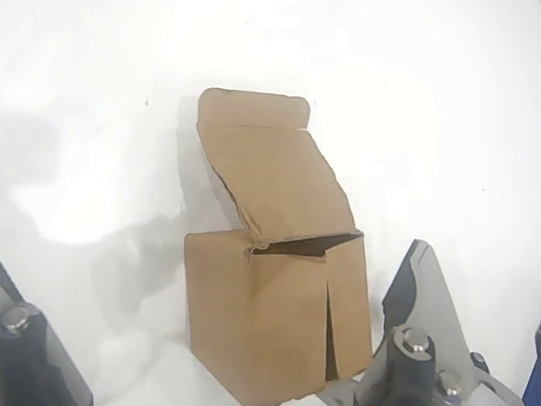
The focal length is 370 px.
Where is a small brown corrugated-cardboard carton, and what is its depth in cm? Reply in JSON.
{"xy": [279, 305], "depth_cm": 18.2}
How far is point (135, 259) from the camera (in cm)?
22.8
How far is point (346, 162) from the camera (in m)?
0.297
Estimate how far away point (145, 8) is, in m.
0.224
